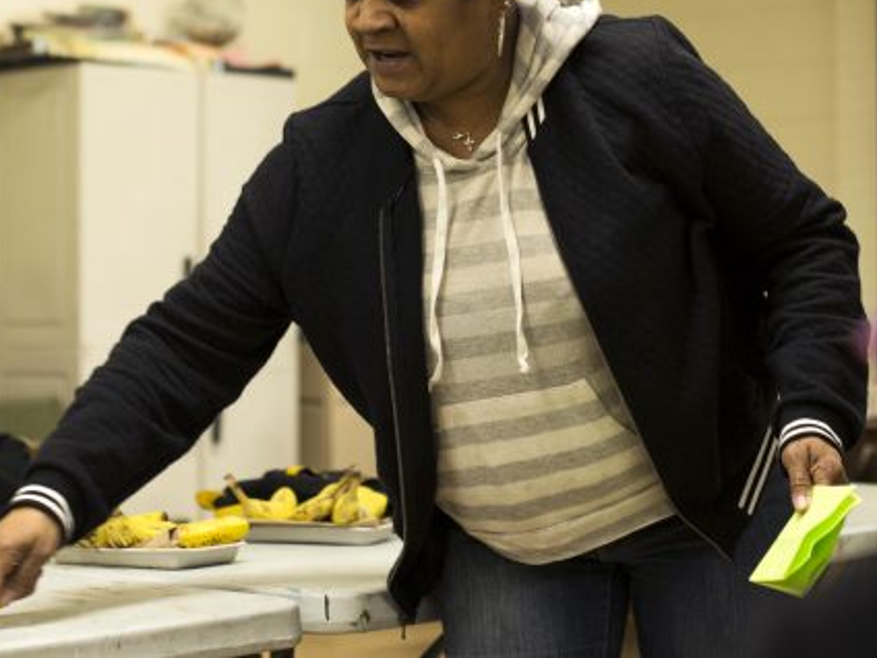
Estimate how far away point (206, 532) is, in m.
2.31
